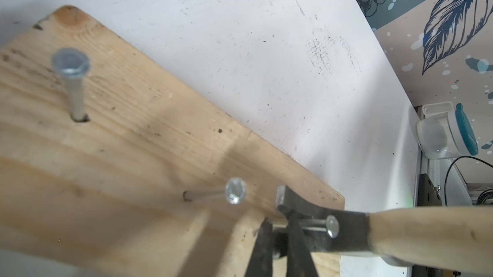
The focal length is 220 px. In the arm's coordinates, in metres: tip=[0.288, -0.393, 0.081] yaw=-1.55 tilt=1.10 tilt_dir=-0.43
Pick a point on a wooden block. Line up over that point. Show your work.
Wooden block: pixel (78, 188)
Going straight down, the gripper lands at: (247, 229)
Error right in the image ~ -0.072 m
Error up in the image ~ 0.012 m
Image right, in the arm's axes = (cos(yaw), sin(yaw)) = (cos(-1.55), sin(-1.55)) = (0.021, -1.000)
Image up, in the arm's axes = (-sin(yaw), cos(yaw)) = (1.000, 0.021)
Move = error right * image right + error up * image up = -0.072 * (0.021, -1.000) + 0.012 * (1.000, 0.021) = (0.010, 0.072) m
New position = tip + move = (0.288, -0.393) + (0.010, 0.072) = (0.298, -0.321) m
Length of the move = sqrt(0.010**2 + 0.072**2) = 0.073 m
Lined up already (within 0.02 m)? 0.073 >= 0.02, so no
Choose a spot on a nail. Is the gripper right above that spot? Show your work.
Nail: pixel (238, 190)
Going straight down, the gripper lands at: (247, 229)
Error right in the image ~ -0.032 m
Error up in the image ~ 0.012 m
Image right, in the arm's axes = (cos(yaw), sin(yaw)) = (cos(-1.55), sin(-1.55)) = (0.021, -1.000)
Image up, in the arm's axes = (-sin(yaw), cos(yaw)) = (1.000, 0.021)
Move = error right * image right + error up * image up = -0.032 * (0.021, -1.000) + 0.012 * (1.000, 0.021) = (0.011, 0.032) m
New position = tip + move = (0.288, -0.393) + (0.011, 0.032) = (0.299, -0.361) m
Length of the move = sqrt(0.011**2 + 0.032**2) = 0.034 m
Lined up (within 0.02 m)? 0.034 >= 0.02, so no
